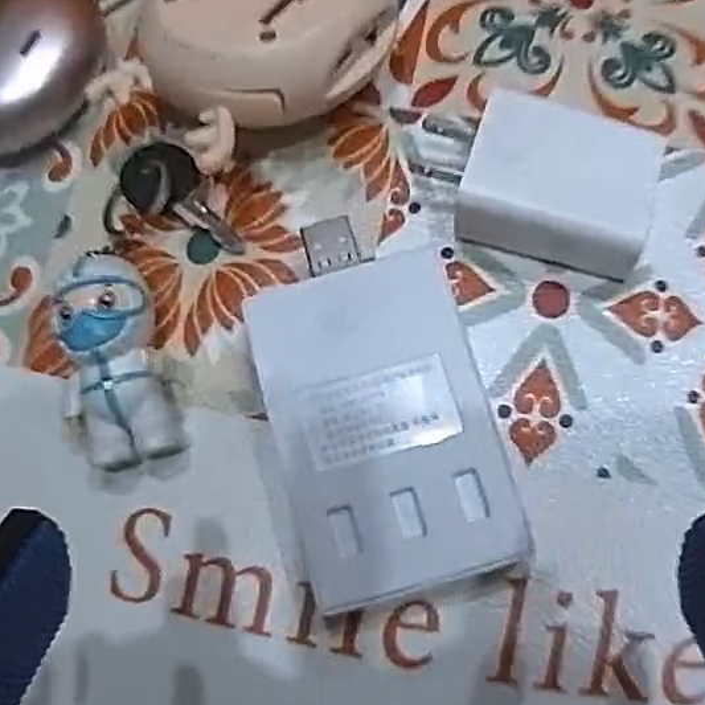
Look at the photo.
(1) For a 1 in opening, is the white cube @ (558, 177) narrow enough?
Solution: No
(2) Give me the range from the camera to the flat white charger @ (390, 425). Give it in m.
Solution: It's 0.176 m away.
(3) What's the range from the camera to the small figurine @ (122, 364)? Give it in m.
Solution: 0.186 m from the camera.
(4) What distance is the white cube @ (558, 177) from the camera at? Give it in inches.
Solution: That's 7.4 in.
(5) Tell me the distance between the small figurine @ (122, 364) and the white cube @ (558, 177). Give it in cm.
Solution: About 11.2 cm, straight-line.
